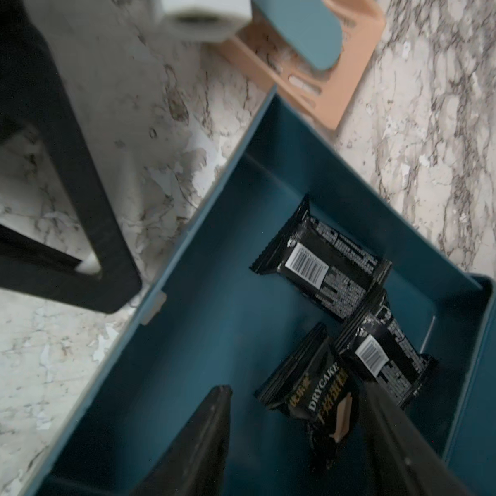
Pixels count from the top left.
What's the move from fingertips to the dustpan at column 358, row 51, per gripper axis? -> 0.042 m to the right, 0.113 m up, 0.149 m forward
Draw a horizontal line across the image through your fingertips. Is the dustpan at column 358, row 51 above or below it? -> above
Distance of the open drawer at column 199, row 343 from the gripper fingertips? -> 0.078 m
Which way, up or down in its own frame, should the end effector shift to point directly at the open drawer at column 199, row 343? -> down
